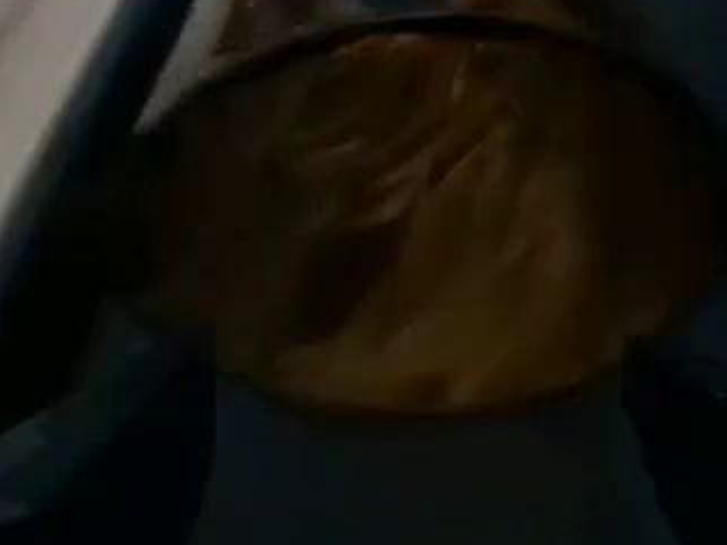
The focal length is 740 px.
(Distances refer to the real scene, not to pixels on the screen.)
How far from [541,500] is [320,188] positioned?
0.071m

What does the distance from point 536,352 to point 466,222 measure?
0.027 m

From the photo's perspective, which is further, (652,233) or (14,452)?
(652,233)

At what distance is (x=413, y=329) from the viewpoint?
131 millimetres

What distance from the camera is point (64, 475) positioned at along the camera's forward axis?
0.208 ft

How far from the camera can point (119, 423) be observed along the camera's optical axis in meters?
0.073

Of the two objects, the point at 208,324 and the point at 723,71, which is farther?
the point at 723,71

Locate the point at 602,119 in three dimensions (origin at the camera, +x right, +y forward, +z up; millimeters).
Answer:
(38, 116, 24)

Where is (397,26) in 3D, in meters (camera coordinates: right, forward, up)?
(0.005, 0.113, 0.038)

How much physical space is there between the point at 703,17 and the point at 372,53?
129 mm

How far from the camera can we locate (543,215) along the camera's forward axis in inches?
4.75

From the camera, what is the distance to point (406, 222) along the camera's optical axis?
122 mm

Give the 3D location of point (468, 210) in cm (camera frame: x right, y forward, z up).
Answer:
(1.7, 12.1, 1.0)

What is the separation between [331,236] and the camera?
122 mm

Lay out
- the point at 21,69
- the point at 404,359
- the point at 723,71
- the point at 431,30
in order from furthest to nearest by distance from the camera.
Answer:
the point at 21,69 > the point at 723,71 > the point at 404,359 > the point at 431,30

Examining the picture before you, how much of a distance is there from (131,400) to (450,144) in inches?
2.57

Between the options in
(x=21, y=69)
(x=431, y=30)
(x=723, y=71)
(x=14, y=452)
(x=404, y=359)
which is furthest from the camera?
(x=21, y=69)

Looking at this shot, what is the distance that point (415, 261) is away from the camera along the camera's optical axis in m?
0.125

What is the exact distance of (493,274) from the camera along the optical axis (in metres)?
0.125

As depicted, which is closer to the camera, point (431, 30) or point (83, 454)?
point (83, 454)

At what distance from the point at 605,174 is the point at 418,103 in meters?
0.032

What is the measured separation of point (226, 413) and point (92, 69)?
102 mm

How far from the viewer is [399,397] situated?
0.137 metres
